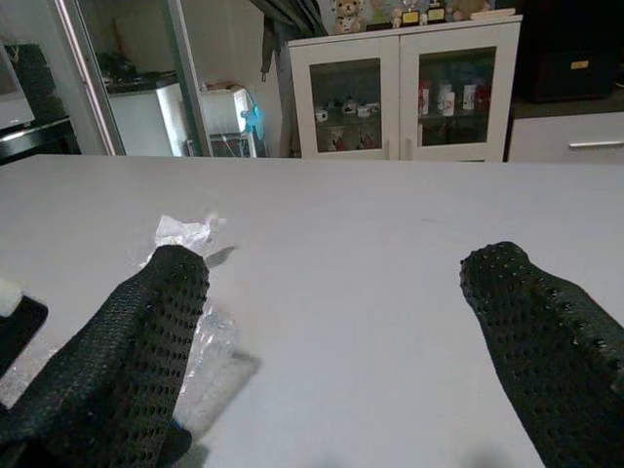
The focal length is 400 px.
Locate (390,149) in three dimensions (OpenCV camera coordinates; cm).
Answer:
(24.5, -25.8, 123.4)

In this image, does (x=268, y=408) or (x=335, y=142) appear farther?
(x=335, y=142)

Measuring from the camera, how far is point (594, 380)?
0.197 feet

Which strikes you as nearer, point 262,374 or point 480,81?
point 262,374

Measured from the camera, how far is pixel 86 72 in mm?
1443

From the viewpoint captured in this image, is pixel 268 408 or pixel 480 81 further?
pixel 480 81

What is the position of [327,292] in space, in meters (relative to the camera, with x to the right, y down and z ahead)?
(0.013, 0.056, 0.356)

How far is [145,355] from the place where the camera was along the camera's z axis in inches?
2.65

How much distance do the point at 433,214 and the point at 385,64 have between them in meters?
0.814

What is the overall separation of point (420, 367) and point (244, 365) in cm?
12.7

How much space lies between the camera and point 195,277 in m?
0.095

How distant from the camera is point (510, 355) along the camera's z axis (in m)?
0.084

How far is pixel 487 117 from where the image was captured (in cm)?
115.5

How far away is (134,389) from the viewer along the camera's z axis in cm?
6.4

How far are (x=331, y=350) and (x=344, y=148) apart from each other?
105.7 centimetres

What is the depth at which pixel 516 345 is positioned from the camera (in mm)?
81

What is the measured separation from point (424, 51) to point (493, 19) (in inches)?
7.43

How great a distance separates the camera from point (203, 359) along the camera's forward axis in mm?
299

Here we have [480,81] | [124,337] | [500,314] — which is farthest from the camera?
[480,81]

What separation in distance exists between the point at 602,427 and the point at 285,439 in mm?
208

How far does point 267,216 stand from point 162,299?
1.443 feet

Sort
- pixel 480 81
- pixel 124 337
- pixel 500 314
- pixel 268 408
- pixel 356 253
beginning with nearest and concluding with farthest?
pixel 124 337
pixel 500 314
pixel 268 408
pixel 356 253
pixel 480 81

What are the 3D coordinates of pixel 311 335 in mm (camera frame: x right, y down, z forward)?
(-1, 82, 310)
